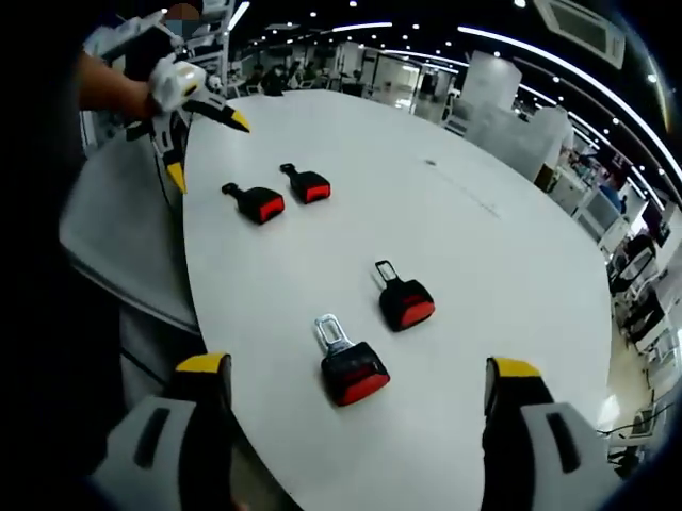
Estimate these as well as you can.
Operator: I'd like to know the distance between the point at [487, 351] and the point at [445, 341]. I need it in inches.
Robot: ~2.5 in
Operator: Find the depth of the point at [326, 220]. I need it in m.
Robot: ~0.338 m
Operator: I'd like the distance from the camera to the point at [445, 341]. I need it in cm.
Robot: ~23.0 cm
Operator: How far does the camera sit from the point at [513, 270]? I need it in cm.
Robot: ~32.4 cm
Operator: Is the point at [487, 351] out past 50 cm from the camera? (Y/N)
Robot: N
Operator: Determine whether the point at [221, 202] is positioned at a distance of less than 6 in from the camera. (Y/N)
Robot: N
